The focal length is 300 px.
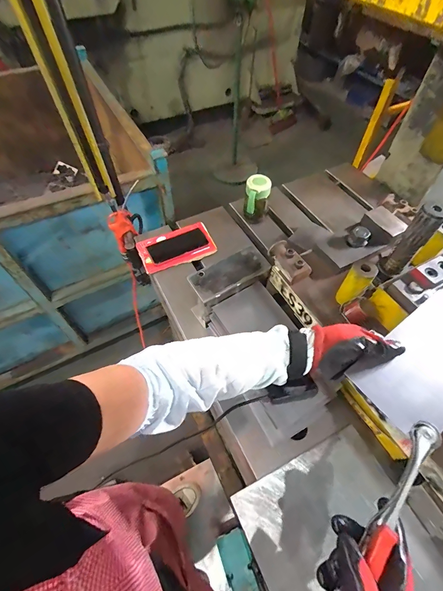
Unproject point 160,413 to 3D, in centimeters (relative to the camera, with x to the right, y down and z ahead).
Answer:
(-6.6, 12.8, 32.9)

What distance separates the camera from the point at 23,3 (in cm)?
49.3

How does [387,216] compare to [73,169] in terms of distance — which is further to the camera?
[73,169]

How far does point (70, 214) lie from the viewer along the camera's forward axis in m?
0.977

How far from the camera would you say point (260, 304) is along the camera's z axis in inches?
23.85

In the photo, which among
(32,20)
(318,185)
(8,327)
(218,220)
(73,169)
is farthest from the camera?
(73,169)

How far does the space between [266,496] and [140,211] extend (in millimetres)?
982

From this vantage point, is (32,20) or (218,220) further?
(218,220)

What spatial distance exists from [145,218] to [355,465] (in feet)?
3.374

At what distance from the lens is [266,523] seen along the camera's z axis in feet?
1.620

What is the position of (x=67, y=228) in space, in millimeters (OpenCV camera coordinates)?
(-535, -234, 1029)

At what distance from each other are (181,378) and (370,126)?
3.905 ft

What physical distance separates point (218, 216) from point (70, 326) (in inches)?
38.00

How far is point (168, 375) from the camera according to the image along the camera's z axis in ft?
1.132

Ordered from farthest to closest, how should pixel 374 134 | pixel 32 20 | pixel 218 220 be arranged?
pixel 374 134 → pixel 218 220 → pixel 32 20

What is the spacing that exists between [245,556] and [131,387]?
1071 millimetres

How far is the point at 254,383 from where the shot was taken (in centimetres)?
39.0

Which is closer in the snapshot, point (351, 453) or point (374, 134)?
point (351, 453)

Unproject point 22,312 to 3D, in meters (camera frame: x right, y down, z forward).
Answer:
(-0.794, 0.067, 1.194)

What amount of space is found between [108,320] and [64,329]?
0.208 meters

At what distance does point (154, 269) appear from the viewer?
2.535 ft

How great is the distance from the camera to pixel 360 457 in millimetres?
542

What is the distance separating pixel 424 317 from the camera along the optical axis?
45.6cm
